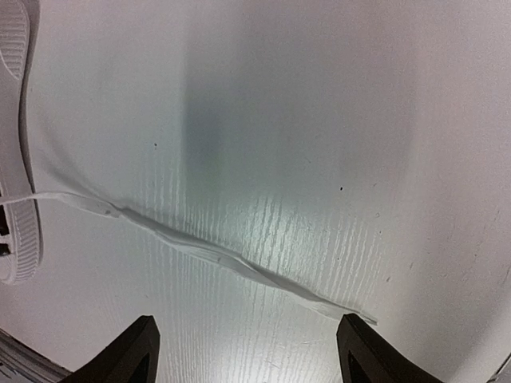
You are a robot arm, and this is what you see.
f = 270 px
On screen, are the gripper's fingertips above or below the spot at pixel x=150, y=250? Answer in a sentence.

The gripper's fingertips appear below the spot at pixel x=150, y=250 in the picture.

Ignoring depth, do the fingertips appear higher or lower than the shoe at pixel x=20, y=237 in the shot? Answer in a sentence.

In the shot, the fingertips appear lower than the shoe at pixel x=20, y=237.

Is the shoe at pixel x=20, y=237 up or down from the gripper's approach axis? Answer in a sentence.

In the gripper frame, the vertical direction toward the shoe at pixel x=20, y=237 is down.

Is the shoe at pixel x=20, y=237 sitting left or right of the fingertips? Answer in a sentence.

The side of the gripper that the shoe at pixel x=20, y=237 is on is the left.

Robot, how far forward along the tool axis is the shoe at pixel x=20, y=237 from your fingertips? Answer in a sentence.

Along the tool axis, the shoe at pixel x=20, y=237 sits beyond the tool tip by 7.8 centimetres.

